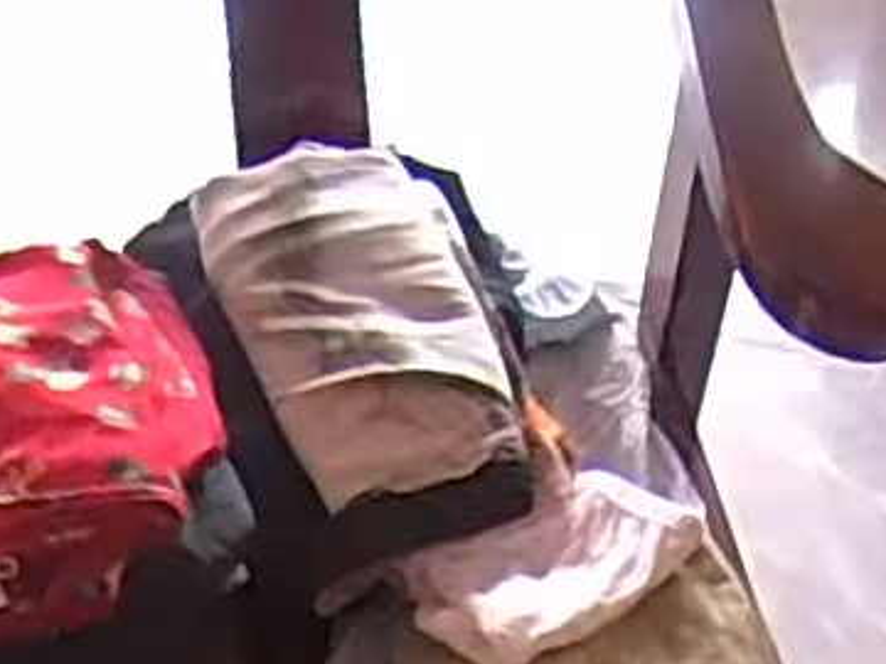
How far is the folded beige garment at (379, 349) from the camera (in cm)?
83.1
